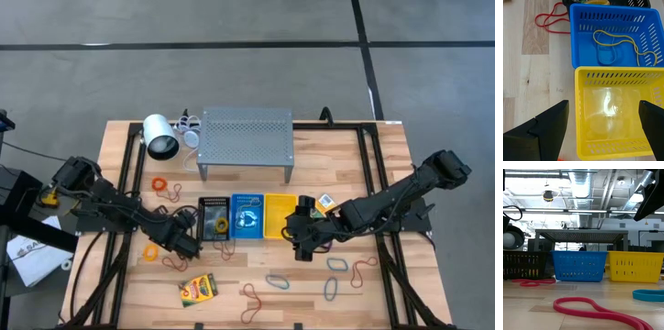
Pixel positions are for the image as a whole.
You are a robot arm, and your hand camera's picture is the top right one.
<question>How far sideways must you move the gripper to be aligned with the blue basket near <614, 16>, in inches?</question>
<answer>right by 1.3 in</answer>
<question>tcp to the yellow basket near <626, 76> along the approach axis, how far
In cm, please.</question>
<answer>11.2 cm</answer>
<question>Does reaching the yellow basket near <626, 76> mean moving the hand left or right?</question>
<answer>right</answer>
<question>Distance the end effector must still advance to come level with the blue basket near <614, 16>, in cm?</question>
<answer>18.1 cm</answer>
